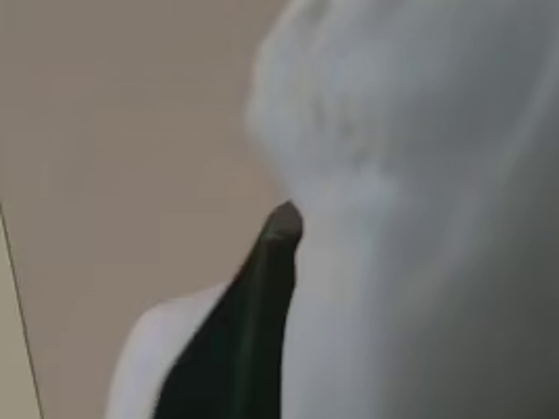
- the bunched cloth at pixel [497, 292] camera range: 68 mm.
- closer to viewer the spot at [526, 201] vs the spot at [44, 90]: The spot at [526, 201].
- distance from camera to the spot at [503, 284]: 69 mm.
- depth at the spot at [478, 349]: 67 mm.
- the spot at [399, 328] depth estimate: 68 mm.
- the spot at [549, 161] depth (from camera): 72 mm.
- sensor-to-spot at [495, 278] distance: 69 mm.
